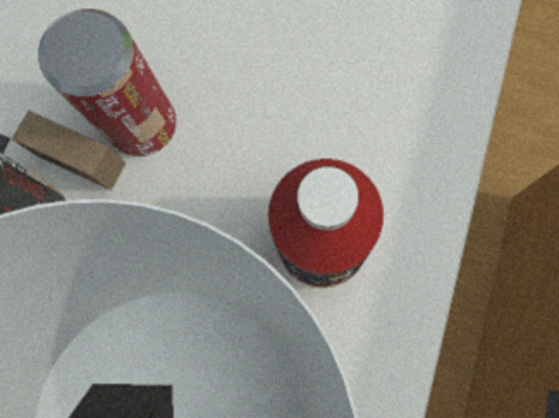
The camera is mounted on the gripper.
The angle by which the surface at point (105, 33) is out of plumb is 90°.
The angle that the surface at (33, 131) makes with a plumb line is 90°.
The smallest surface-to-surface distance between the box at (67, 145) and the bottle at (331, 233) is 12 cm.
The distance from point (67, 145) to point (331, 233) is 21 cm.
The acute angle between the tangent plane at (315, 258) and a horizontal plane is 58°.
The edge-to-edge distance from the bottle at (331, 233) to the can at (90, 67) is 10 cm.
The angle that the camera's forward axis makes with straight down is 11°.
